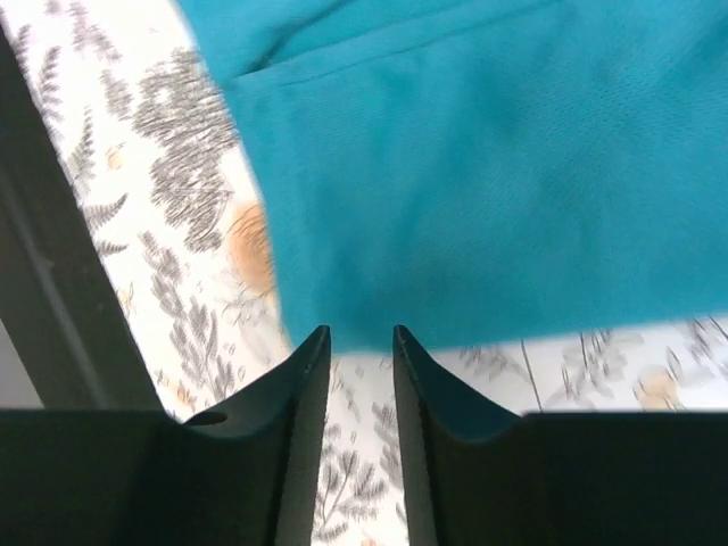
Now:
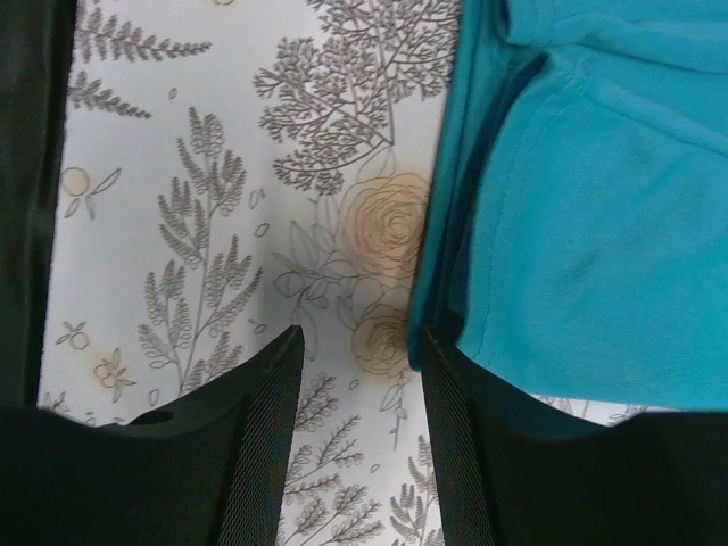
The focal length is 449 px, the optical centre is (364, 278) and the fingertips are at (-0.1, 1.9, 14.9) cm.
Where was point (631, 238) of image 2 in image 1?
[449, 165]
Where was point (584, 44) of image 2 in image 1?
[284, 37]
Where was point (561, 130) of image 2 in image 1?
[306, 121]
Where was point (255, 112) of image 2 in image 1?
[160, 217]
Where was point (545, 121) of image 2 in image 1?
[284, 128]
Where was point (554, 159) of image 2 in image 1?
[322, 141]
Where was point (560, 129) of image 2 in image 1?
[304, 121]
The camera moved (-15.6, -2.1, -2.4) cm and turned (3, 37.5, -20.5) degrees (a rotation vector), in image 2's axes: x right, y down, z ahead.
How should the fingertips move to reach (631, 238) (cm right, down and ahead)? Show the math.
In image 1: (449, 165)
Lens distortion: small
With the camera's turn undone = (449, 165) rotated by (-3, -37.5, 20.5) degrees = (180, 166)
Disparity in x = 180 − 631 = -451 px
Pixels from centre = 180 − 364 = -184 px
Depth = (focal length × move right − pixels from centre × move ahead) ÷ disparity = (449 × (-15.6) − (-184) × (-2.4)) ÷ (-451) = (-7004.4 − 441.6) ÷ (-451) = -7446 ÷ (-451) = 16.5 cm
Right of the camera ≈ 10.0 cm
Down from the camera ≈ -1.5 cm
Offset = (right, down, depth) − fingertips = (10.0, -1.5, 16.5) − (-0.1, 1.9, 14.9) = (10.1, -3.4, 1.6) cm
Between the fingers? no
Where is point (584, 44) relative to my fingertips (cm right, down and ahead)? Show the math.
In image 1: (284, 37)
Lens distortion: small
With the camera's turn undone = (284, 37) rotated by (-3, -37.5, 20.5) degrees = (34, -86)
Disparity in x = 34 − 584 = -550 px
Pixels from centre = 34 − 364 = -330 px
Depth = (focal length × move right − pixels from centre × move ahead) ÷ disparity = (449 × (-15.6) − (-330) × (-2.4)) ÷ (-550) = (-7004.4 − 792) ÷ (-550) = -7796.4 ÷ (-550) = 14.2 cm
Right of the camera ≈ 7.1 cm
Down from the camera ≈ -7.5 cm
Offset = (right, down, depth) − fingertips = (7.1, -7.5, 14.2) − (-0.1, 1.9, 14.9) = (7.2, -9.4, -0.7) cm
Between the fingers? no
